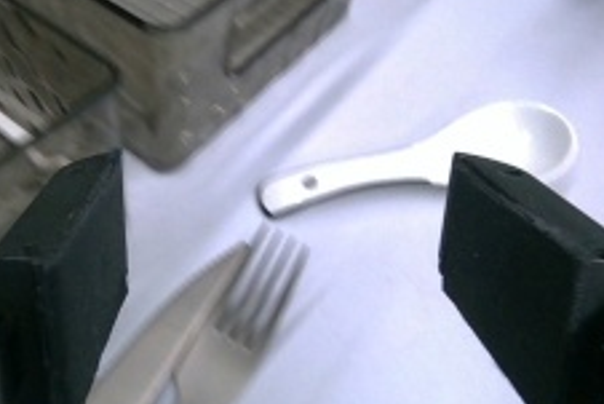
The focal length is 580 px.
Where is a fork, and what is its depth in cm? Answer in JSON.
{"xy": [212, 373], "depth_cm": 19.3}
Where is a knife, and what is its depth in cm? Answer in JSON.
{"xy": [124, 389], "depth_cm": 18.7}
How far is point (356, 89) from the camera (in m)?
0.282
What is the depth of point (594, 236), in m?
0.073
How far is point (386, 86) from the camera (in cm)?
28.6
